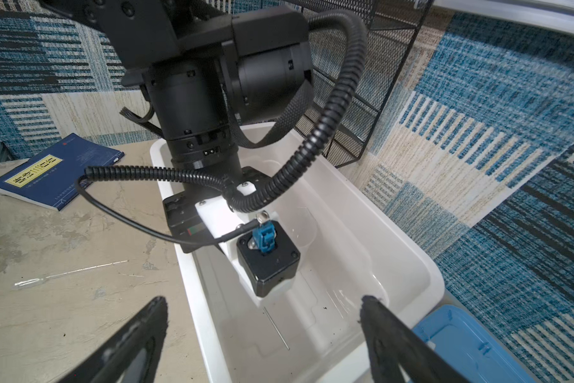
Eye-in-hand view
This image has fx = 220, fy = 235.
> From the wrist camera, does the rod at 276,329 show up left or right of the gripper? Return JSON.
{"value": "right"}
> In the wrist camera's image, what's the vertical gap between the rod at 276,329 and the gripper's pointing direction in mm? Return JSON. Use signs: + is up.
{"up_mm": -226}
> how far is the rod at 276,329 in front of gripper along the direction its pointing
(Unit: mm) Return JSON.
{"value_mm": 133}
